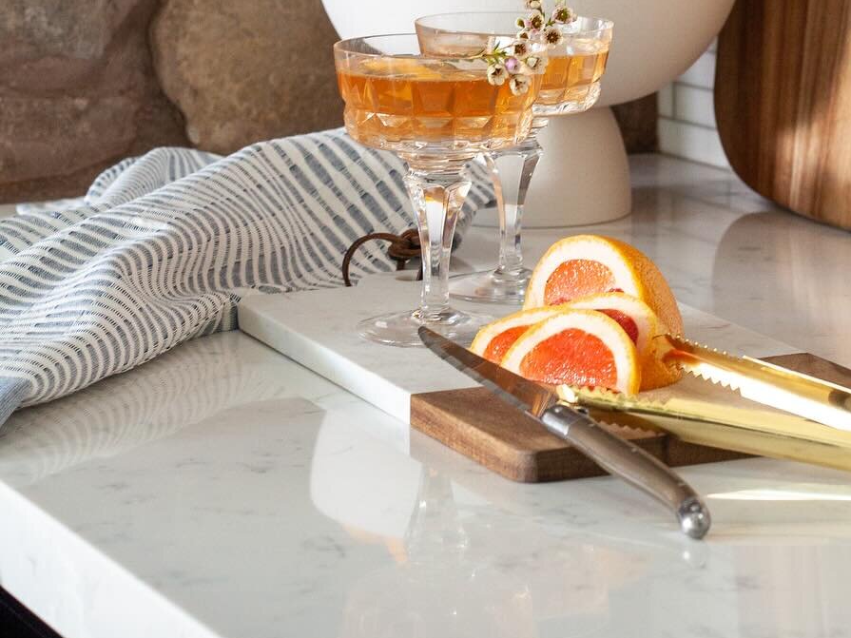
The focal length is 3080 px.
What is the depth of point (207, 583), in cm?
109.5
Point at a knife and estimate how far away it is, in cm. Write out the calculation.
Pixel: (582, 432)
Edge pixels: (421, 326), (709, 517)
Size in the image = sqrt((709 - 421)^2 + (517 - 326)^2) = 346 px
Actual size: about 12.9 cm
Distance = focal length * actual size / size in the image = 3080 * 12.9 / 346 = 114.8 cm
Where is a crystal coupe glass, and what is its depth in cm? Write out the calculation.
Pixel: (436, 140)
Edge pixels: (416, 345), (471, 29)
Size in the image = sqrt((471 - 416)^2 + (345 - 29)^2) = 321 px
Actual size: about 14.2 cm
Distance = focal length * actual size / size in the image = 3080 * 14.2 / 321 = 136.2 cm
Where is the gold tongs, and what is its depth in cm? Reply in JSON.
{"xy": [810, 423], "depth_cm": 119.0}
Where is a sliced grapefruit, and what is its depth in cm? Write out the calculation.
Pixel: (607, 303)
Edge pixels: (471, 339), (658, 318)
Size in the image = sqrt((658 - 471)^2 + (339 - 318)^2) = 188 px
Actual size: about 7.8 cm
Distance = focal length * actual size / size in the image = 3080 * 7.8 / 188 = 127.8 cm
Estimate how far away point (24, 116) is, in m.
1.695
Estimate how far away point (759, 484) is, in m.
1.199
